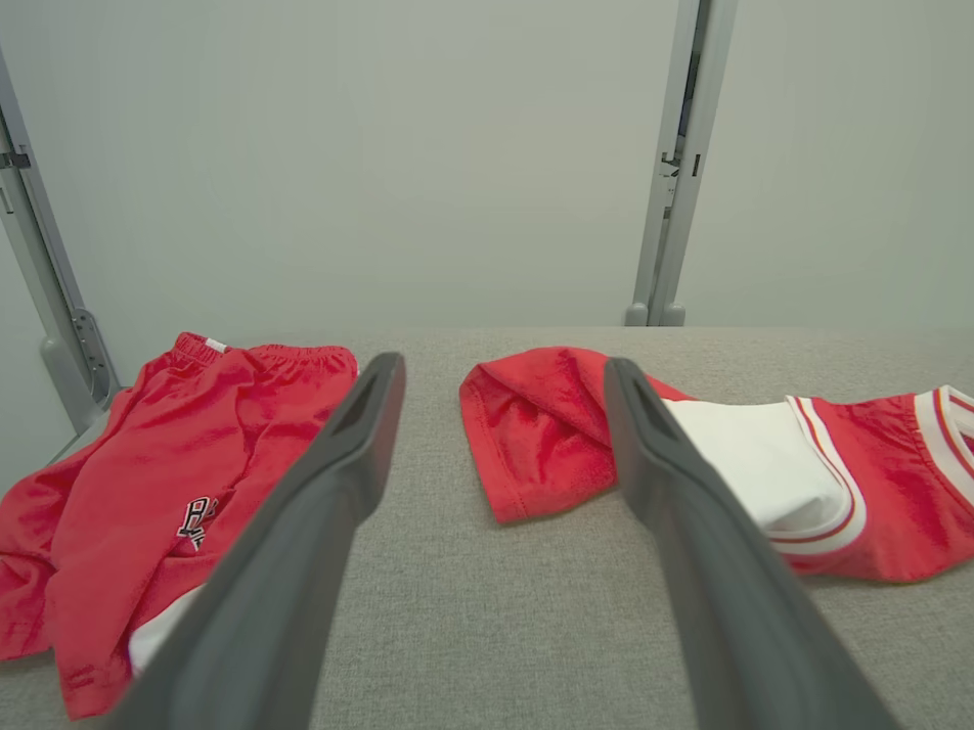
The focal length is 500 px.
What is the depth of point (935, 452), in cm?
27.7
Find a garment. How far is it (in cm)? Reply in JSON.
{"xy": [118, 527], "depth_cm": 23.9}
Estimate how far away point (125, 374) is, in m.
0.897
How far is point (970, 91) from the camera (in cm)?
75.5
